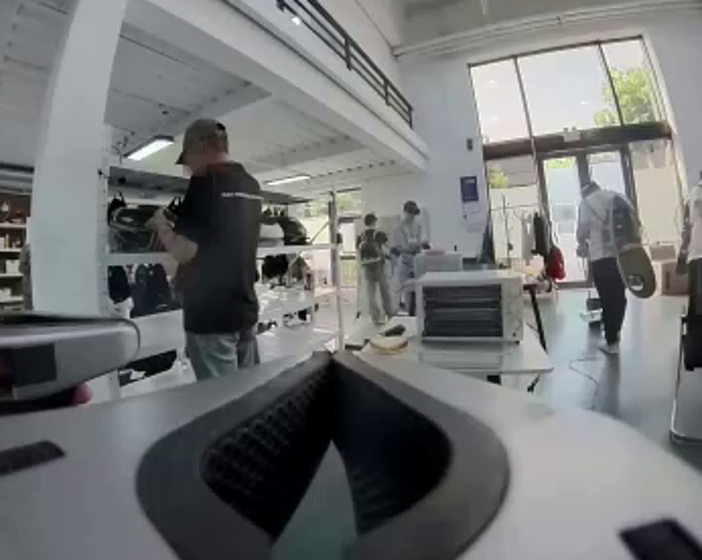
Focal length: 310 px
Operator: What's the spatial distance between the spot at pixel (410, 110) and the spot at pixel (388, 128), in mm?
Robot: 2262 millimetres
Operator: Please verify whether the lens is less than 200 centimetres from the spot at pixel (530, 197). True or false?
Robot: false
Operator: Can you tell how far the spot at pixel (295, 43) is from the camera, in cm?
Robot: 187.5 centimetres
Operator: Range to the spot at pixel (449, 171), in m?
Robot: 5.422 metres
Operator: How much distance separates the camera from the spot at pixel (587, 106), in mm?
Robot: 4190 millimetres
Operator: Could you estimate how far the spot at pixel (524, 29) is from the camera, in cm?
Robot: 400.4 centimetres
